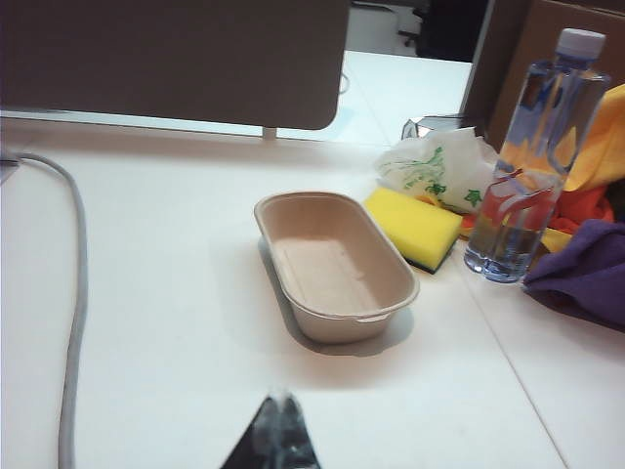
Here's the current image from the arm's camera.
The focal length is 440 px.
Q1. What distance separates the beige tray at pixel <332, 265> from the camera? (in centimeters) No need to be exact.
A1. about 44 cm

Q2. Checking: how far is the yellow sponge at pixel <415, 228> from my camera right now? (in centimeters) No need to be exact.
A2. about 46 cm

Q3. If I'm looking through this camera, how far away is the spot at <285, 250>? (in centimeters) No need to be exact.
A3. about 46 cm

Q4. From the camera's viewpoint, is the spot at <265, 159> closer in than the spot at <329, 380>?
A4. no

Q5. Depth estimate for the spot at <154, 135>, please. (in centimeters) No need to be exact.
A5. about 67 cm

